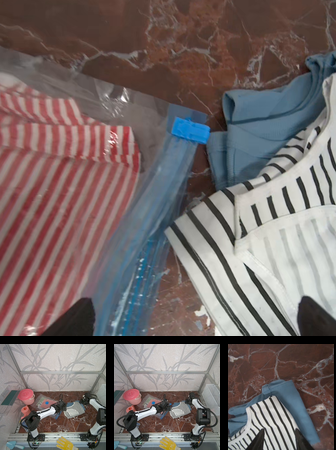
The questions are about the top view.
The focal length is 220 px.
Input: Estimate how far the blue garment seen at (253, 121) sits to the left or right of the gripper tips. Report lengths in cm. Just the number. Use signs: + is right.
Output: 6.0
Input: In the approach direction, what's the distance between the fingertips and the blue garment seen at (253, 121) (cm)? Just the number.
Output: 16.4
